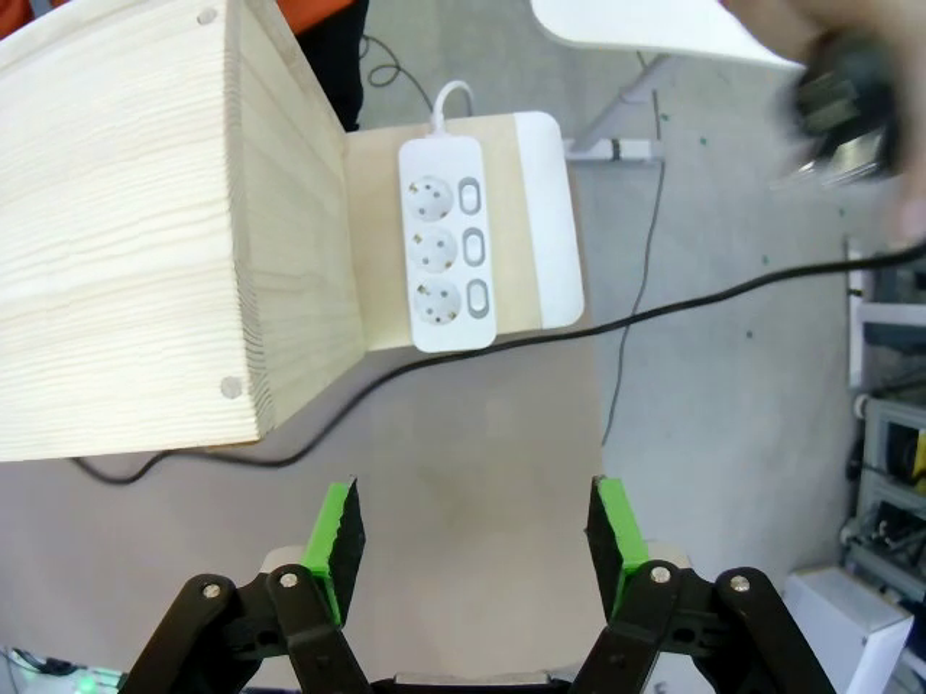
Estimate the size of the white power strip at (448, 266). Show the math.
True span ≈ 17.7 cm
Opposite edges: (439, 135), (455, 350)
Span in the image = √((455 - 439)² + (350 - 135)²) = 216 px
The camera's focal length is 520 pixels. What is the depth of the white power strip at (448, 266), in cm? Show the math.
Distance from the camera = focal length × true span / span in the image = 520 × 17.7 / 216 = 42.6 cm
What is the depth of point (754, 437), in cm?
151.1
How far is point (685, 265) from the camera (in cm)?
144.9
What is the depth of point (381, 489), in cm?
52.2
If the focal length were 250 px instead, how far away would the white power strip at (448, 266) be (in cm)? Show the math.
Distance from the camera = focal length × true span / span in the image = 250 × 17.7 / 216 = 20.5 cm
